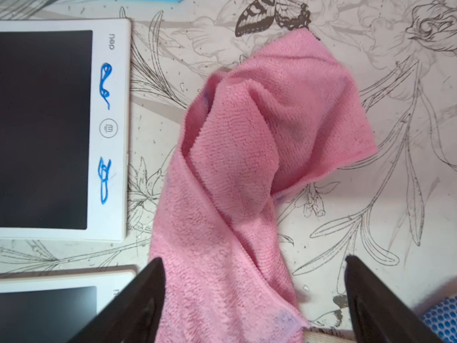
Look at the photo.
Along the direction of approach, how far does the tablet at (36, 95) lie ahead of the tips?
4.1 inches from the fingertips.
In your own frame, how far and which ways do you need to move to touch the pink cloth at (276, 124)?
Looks like 0.5 inches to the right, 1.2 inches up and 3.1 inches forward.
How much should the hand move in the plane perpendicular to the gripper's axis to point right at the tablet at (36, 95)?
6.6 inches to the left and 1.7 inches up, roughly.
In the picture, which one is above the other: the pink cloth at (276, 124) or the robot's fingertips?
In the picture, the pink cloth at (276, 124) is above the robot's fingertips.
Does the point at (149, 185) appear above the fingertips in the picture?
Yes.
